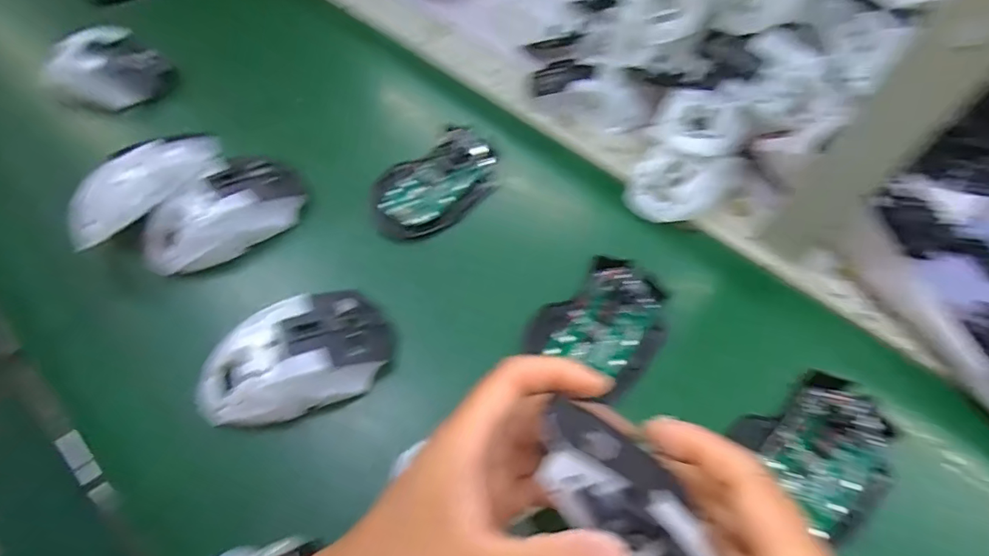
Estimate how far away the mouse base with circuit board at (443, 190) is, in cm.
38.5
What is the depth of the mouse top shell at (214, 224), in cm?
34.7
